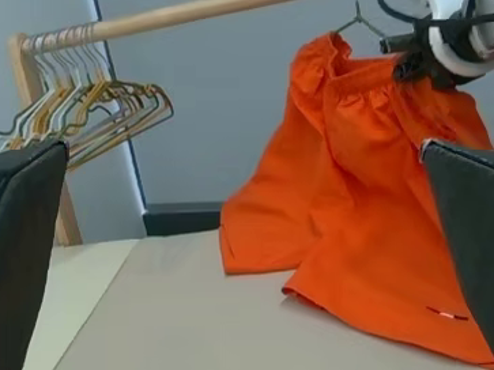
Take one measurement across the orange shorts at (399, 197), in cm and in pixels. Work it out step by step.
True span ≈ 22.0 cm
Endpoints: (346, 322), (445, 92)
Apparent span = √((445 − 346)² + (322 − 92)²) = 250 px
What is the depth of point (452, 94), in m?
0.47
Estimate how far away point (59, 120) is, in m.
0.74
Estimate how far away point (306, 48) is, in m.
0.63
